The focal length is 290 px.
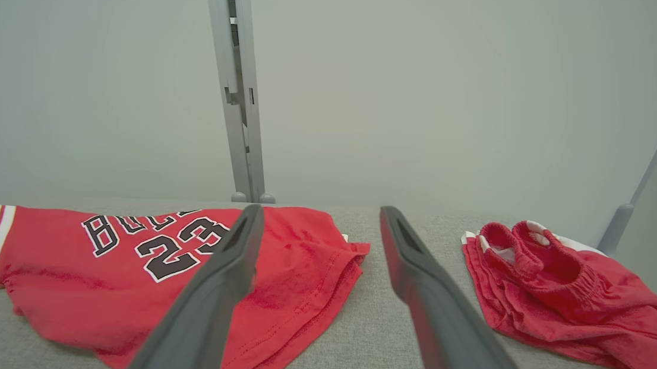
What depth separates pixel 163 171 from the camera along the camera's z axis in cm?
72.6

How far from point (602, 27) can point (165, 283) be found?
87.8cm

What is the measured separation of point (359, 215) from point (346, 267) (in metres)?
0.162

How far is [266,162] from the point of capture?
723 millimetres

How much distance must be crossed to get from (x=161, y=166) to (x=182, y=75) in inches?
9.43

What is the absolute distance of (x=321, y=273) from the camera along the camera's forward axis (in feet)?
0.890

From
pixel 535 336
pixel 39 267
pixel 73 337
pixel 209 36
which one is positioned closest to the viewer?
pixel 73 337

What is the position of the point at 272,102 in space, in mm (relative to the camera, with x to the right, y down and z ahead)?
(-126, -183, 662)

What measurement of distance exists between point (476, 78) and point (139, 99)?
75.0 cm

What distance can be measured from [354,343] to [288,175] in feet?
1.764

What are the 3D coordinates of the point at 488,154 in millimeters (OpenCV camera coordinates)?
(376, -69, 711)

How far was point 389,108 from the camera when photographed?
666mm

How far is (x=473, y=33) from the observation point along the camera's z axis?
1.989ft

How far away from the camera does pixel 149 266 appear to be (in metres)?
0.275

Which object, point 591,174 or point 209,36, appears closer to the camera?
point 209,36

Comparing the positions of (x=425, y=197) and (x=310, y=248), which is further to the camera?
(x=425, y=197)

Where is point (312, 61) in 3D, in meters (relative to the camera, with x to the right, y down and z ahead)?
(-0.033, -0.260, 0.625)

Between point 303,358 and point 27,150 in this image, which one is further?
point 27,150

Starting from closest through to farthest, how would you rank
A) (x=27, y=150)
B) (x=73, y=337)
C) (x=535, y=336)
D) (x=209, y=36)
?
(x=73, y=337) < (x=535, y=336) < (x=209, y=36) < (x=27, y=150)

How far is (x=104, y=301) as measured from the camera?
8.88 inches

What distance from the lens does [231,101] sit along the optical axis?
66.1 cm

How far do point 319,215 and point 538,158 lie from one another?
62.8cm

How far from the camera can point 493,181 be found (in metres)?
0.738
